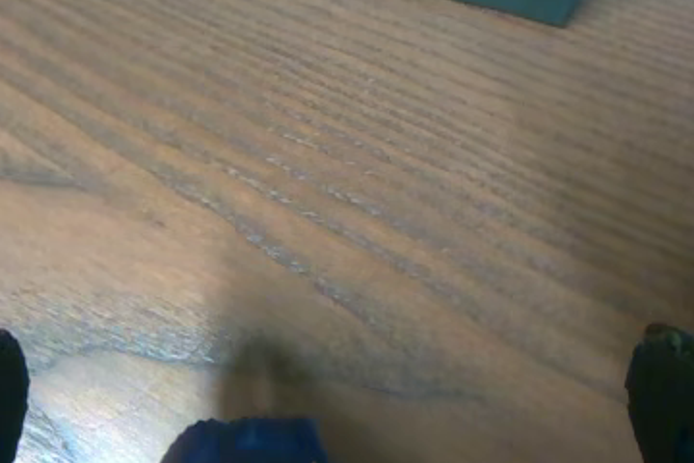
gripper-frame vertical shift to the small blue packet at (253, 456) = down by 3.2 cm
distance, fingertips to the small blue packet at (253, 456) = 3.7 cm
